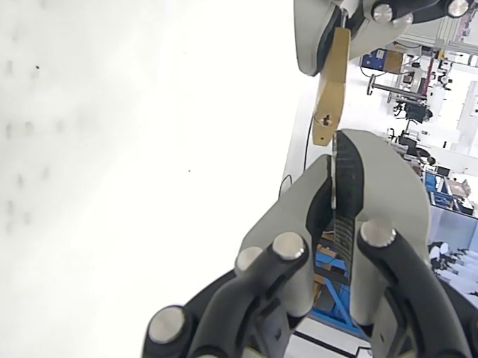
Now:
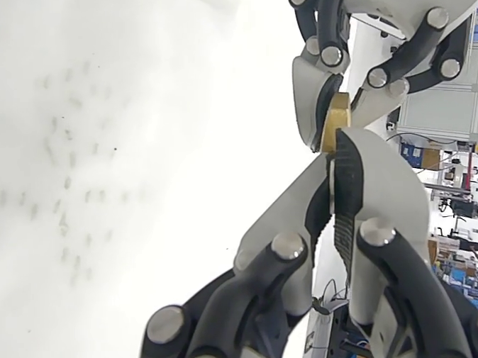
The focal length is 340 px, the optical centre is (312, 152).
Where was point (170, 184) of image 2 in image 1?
[116, 107]
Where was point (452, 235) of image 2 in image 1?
[403, 136]
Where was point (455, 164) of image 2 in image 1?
[415, 68]
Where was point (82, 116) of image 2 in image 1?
out of view
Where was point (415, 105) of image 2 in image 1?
hidden
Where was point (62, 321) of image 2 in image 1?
[3, 270]
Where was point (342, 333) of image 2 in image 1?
hidden
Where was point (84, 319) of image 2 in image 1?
[29, 263]
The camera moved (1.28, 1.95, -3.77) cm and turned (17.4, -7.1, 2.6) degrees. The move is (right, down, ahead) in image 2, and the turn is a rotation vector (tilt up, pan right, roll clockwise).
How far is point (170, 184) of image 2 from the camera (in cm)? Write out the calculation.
In image 1: (116, 107)
Lens distortion: too large to triangulate
Estimated depth ≈ 27.8 cm
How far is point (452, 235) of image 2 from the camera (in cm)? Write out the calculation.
In image 1: (403, 136)
Lens distortion: small
Corrected for the turn = (403, 136) rotated by (-17.4, 7.1, -2.6) degrees = (456, 237)
Disparity in x = 456 − 452 = 4 px, too small to triangulate
Estimated depth ≈ 606.9 cm
